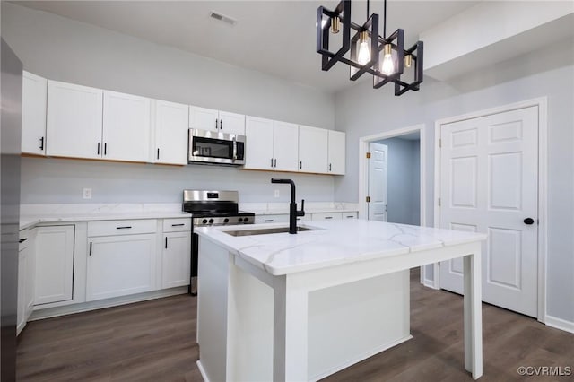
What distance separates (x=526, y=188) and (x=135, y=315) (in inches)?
153

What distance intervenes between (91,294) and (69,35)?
2.76 metres

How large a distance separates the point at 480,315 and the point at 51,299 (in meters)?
3.40

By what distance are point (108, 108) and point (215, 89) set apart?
1420mm

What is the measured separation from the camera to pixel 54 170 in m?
2.81

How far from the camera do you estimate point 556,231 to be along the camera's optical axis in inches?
93.7

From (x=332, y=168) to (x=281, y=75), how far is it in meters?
1.70

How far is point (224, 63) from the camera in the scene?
12.5ft

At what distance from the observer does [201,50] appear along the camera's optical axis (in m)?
3.49

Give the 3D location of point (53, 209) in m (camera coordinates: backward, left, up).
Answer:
(-2.78, 2.43, -0.19)

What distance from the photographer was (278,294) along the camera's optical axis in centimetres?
100

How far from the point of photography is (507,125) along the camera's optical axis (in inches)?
106

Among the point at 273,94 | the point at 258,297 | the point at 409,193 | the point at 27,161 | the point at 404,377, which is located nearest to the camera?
the point at 258,297

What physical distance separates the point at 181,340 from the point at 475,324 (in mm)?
2052

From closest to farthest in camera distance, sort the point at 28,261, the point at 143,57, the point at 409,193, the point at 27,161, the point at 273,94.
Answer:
1. the point at 28,261
2. the point at 27,161
3. the point at 143,57
4. the point at 273,94
5. the point at 409,193

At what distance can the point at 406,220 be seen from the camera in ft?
19.2

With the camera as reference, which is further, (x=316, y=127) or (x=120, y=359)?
(x=316, y=127)

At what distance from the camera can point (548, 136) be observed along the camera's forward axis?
2426mm

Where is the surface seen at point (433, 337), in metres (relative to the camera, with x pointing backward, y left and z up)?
(-2.10, -1.16, -1.16)

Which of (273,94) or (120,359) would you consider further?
(273,94)

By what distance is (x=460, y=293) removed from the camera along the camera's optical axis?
3.05 metres

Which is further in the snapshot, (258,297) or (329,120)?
(329,120)

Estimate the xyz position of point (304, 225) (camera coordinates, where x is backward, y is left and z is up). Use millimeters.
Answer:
(-2029, -133, -263)
